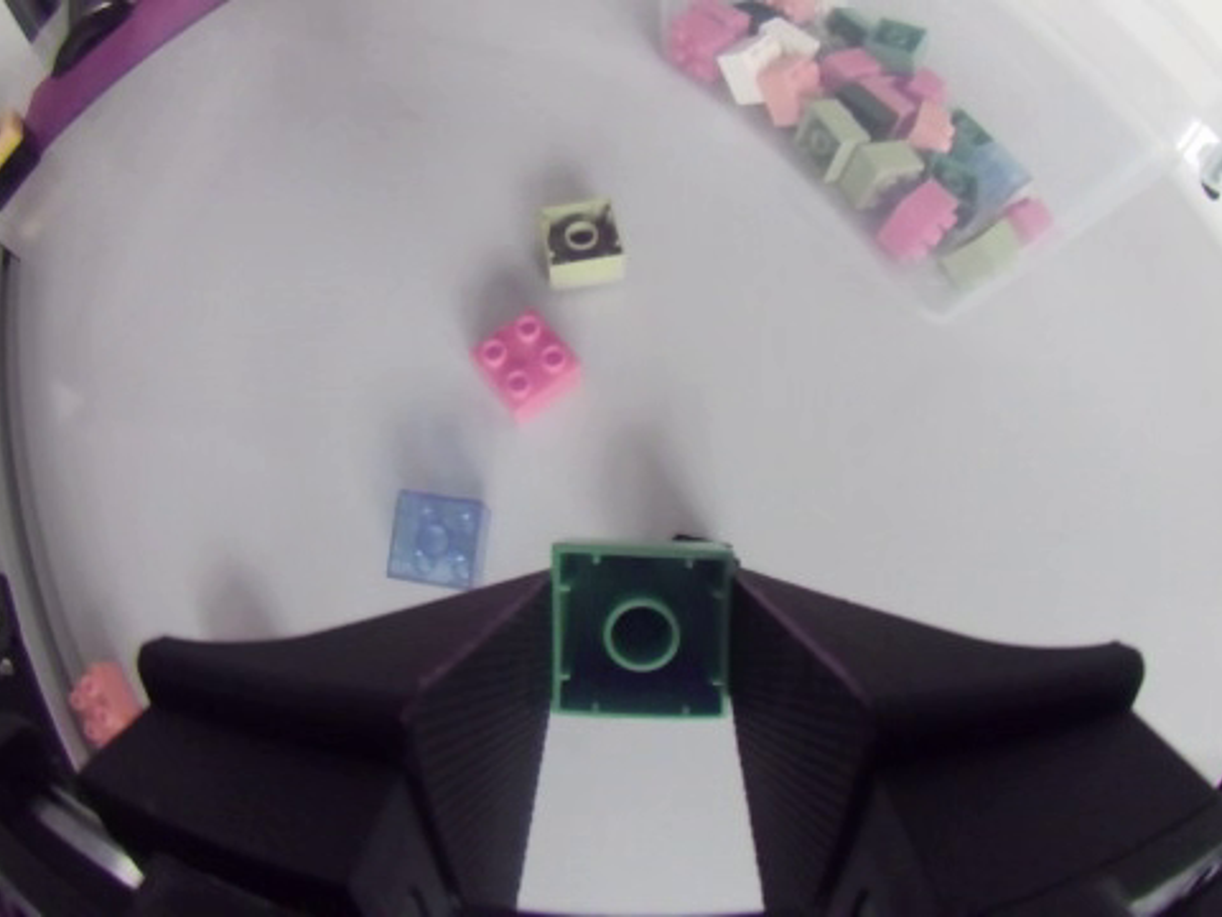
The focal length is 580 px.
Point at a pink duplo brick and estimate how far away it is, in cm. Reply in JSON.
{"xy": [528, 360], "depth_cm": 21.3}
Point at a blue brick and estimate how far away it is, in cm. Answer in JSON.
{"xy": [436, 546], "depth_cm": 18.8}
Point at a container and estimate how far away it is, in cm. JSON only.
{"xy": [1070, 100], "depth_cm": 11.7}
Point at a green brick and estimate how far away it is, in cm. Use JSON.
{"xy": [640, 594], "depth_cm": 10.3}
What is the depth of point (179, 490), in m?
0.20
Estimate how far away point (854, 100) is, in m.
0.21
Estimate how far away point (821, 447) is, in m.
0.23
